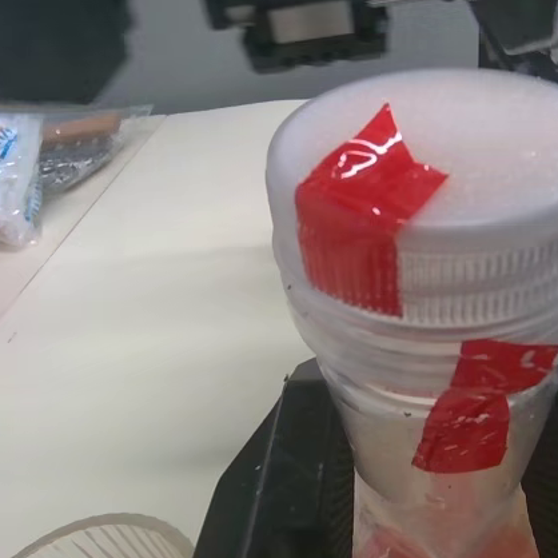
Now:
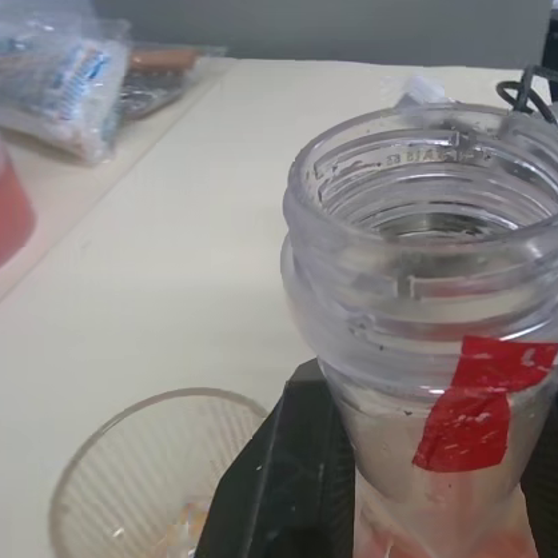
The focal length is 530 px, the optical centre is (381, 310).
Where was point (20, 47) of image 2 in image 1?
out of view
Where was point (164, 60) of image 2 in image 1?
[87, 128]
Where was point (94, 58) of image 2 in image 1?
[2, 137]
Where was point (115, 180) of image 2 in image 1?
[43, 261]
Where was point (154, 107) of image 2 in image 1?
[80, 177]
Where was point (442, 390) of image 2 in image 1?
moved
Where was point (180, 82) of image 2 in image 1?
[107, 147]
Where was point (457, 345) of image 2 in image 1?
moved
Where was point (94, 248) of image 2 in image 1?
[22, 339]
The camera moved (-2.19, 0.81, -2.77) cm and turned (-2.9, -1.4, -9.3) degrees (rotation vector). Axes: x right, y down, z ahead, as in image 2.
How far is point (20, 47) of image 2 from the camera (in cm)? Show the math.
Match in image 1: out of view, so can't triangulate
Depth ≈ 49.0 cm
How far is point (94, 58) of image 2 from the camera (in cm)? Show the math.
Match in image 1: (2, 137)
Lens distortion: too large to triangulate
Depth ≈ 46.2 cm
